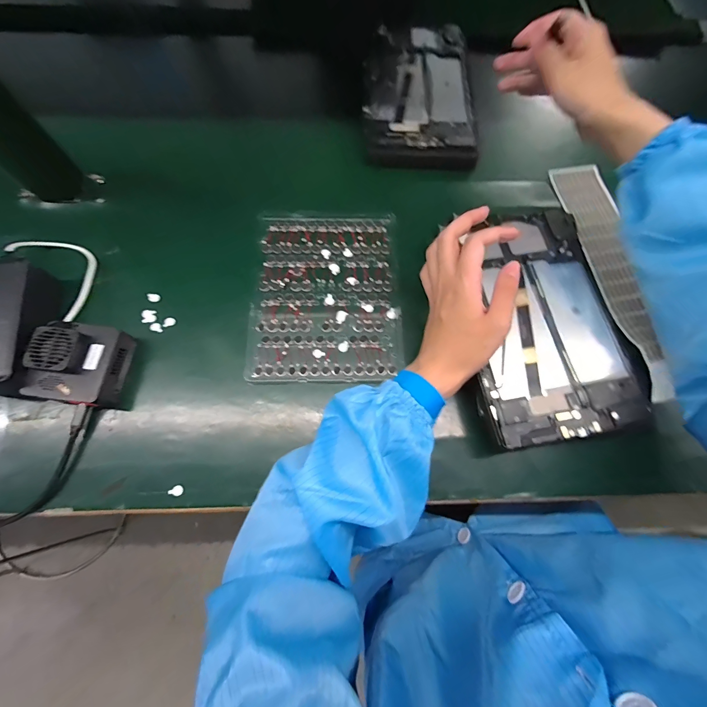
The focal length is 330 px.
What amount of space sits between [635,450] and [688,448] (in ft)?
0.173

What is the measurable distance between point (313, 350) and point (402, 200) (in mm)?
269

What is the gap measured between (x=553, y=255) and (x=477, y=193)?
0.496 ft

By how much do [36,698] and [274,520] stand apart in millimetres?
1281

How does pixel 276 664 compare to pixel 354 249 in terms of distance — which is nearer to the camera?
pixel 276 664

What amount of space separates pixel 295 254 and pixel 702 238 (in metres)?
0.381

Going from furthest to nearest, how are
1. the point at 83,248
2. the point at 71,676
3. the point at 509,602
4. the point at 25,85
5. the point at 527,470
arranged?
the point at 71,676 > the point at 25,85 > the point at 83,248 > the point at 527,470 > the point at 509,602

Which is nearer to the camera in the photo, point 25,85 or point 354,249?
point 354,249

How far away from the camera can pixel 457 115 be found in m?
0.461

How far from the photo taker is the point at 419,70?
47.9cm

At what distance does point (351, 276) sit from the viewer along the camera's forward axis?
15.48 inches

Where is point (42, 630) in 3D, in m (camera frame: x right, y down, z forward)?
(-0.881, 0.785, 0.947)

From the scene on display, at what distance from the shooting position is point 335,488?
25.9cm

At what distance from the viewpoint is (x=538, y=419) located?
30.7cm

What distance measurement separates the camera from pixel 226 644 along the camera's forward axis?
21.7 centimetres

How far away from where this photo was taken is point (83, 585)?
92.4 centimetres

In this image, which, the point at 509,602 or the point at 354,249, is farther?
the point at 354,249

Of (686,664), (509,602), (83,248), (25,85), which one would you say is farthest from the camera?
(25,85)

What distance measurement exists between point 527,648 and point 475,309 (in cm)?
23.8

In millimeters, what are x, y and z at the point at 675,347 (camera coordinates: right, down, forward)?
(309, -6, 321)

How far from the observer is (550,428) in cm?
30.4

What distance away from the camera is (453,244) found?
29.9 centimetres

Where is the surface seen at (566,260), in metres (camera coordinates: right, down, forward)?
(0.231, -0.101, 0.362)
